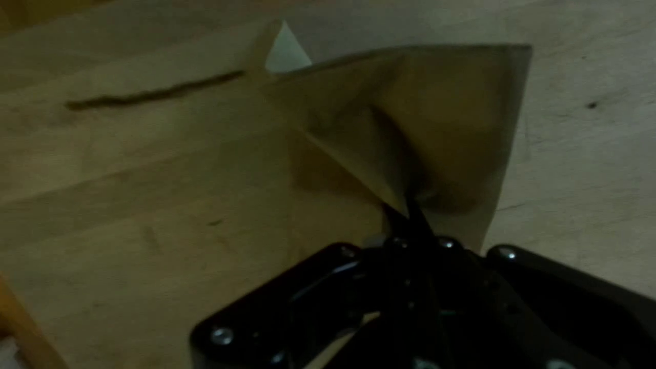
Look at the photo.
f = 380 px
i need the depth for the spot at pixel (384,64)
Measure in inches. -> 5.6 inches.
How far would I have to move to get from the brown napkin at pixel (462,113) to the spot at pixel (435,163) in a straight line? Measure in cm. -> 2.3 centimetres.
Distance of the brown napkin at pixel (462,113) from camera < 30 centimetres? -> Yes.
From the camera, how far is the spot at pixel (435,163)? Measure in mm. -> 157 millimetres.
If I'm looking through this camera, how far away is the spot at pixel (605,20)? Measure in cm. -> 16.1 centimetres.
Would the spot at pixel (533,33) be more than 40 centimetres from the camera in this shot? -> No.
